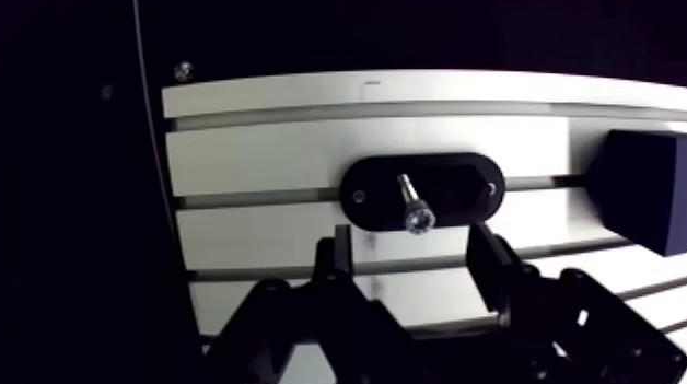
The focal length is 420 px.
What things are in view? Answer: A black gripper, a metal bolt, a black rounded plate, a dark block and a slotted light surface are in view.
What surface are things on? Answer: They are on a pale, silvery surface with long parallel slots.
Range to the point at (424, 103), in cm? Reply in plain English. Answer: The point at (424, 103) sits about 25.6 cm away.
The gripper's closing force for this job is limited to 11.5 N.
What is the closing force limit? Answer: The closing force limit is 11.5 N.
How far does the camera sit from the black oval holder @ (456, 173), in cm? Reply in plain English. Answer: It's 24.9 cm away.
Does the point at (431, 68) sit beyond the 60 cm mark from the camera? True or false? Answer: false
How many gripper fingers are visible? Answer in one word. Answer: Two
